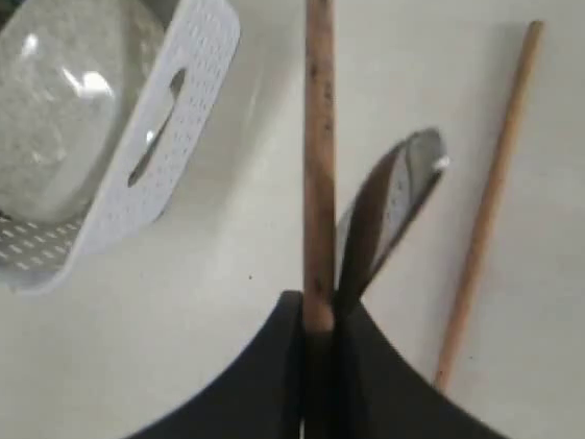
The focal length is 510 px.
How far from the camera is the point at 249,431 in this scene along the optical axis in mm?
63

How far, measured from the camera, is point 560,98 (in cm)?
24.4

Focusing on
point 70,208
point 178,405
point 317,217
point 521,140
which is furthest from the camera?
point 178,405

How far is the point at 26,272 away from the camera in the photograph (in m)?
0.203

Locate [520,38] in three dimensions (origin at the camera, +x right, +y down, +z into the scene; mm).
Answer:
(111, -88, 245)

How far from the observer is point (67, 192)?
0.622 ft

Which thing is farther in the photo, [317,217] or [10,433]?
[10,433]

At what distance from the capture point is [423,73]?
25.3 centimetres

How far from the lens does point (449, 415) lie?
6.9 centimetres

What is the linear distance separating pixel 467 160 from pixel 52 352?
25.1 cm

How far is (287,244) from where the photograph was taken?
271 millimetres

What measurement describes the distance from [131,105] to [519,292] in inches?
7.79

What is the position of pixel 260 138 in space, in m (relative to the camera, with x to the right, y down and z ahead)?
(-0.017, -0.043, 0.268)

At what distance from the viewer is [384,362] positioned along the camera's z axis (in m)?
0.085

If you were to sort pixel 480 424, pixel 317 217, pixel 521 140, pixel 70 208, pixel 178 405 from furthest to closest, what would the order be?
pixel 178 405
pixel 521 140
pixel 70 208
pixel 317 217
pixel 480 424

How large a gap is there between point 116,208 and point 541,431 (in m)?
0.227

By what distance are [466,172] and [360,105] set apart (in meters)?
0.063

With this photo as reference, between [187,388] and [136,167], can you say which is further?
[187,388]

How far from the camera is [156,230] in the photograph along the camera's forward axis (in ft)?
0.925

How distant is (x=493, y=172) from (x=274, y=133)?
0.112m

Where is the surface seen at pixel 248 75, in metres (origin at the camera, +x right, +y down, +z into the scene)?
(-0.023, -0.075, 0.267)

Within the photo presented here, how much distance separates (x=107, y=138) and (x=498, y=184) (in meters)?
0.180
